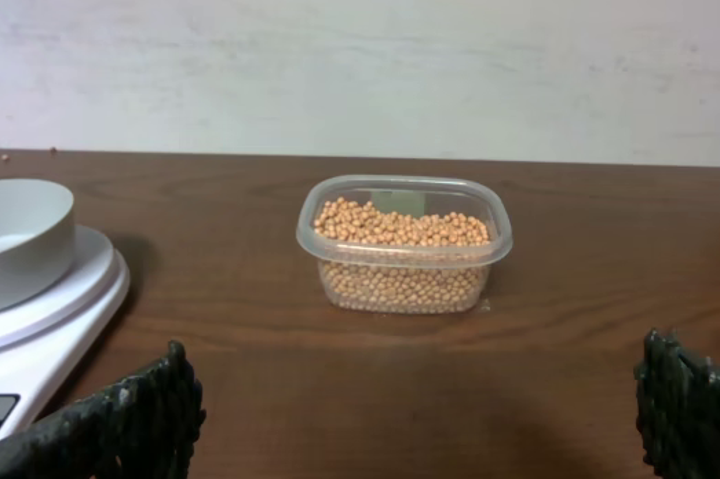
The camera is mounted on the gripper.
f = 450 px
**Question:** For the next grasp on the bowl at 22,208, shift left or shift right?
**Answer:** Left

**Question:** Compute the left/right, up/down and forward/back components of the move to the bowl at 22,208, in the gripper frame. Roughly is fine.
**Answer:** Left by 292 millimetres, down by 53 millimetres, forward by 235 millimetres

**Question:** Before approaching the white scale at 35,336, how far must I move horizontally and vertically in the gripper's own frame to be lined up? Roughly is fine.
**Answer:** Left by 239 millimetres, down by 108 millimetres

